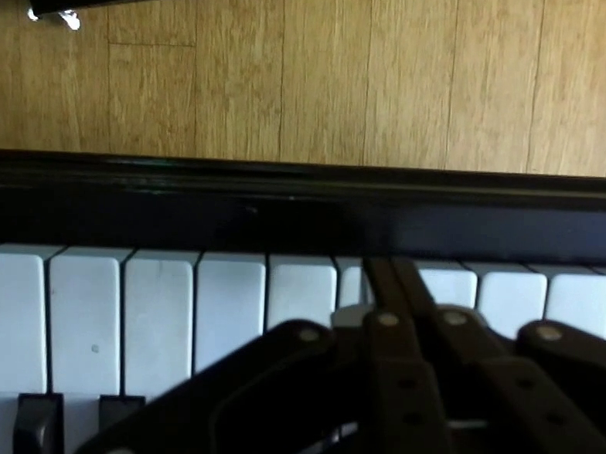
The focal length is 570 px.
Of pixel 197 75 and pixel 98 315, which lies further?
pixel 197 75

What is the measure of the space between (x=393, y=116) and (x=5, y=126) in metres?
0.622

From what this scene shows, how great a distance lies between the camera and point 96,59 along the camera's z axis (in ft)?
2.892

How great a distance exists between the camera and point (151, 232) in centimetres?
19.6

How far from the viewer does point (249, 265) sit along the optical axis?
7.26 inches

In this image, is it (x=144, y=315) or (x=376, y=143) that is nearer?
(x=144, y=315)

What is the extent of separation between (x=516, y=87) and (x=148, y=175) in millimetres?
860

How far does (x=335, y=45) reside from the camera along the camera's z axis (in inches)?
35.69

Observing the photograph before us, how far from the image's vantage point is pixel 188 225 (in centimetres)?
19.7

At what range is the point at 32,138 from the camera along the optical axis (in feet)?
2.932

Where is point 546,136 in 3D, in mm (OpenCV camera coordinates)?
(402, -150, 958)

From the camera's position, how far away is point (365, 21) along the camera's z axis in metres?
0.905

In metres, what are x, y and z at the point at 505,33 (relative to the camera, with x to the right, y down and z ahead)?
(0.323, -0.310, 0.927)

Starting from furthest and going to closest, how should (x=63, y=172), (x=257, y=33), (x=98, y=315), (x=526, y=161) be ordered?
1. (x=526, y=161)
2. (x=257, y=33)
3. (x=63, y=172)
4. (x=98, y=315)

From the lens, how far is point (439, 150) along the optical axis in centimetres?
94.6

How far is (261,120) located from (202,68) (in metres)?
0.122

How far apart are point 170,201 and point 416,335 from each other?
105 mm

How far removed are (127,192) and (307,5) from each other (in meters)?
0.779

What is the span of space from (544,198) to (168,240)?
136mm

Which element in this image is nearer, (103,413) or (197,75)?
(103,413)

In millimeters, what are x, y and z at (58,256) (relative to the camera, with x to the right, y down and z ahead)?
(-79, 10, 179)

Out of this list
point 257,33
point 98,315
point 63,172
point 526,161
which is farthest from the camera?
point 526,161

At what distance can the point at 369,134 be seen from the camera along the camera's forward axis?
933mm
